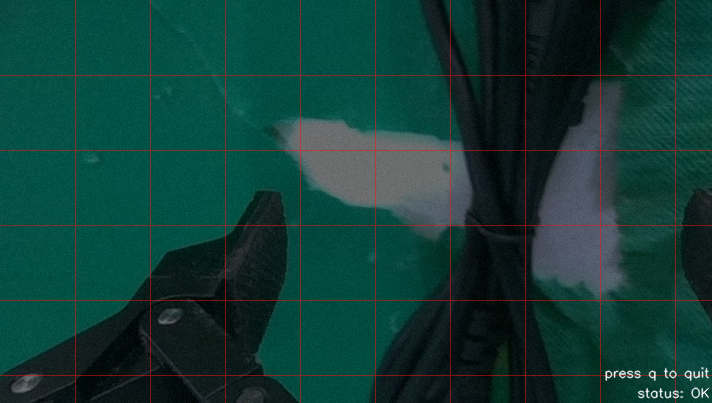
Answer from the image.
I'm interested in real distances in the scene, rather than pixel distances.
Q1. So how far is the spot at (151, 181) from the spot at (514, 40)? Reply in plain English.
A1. The distance is about 141mm.

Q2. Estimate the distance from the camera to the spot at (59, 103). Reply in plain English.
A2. Roughly 231mm.

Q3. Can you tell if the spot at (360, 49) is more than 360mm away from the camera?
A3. no

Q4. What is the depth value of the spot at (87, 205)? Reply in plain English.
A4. Looks like 236mm.

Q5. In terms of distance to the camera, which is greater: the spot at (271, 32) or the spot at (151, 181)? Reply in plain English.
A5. The spot at (151, 181) is further.

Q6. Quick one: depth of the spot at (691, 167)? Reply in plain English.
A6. Somewhere near 148mm.

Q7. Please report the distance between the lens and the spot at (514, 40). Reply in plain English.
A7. About 129mm from the camera.

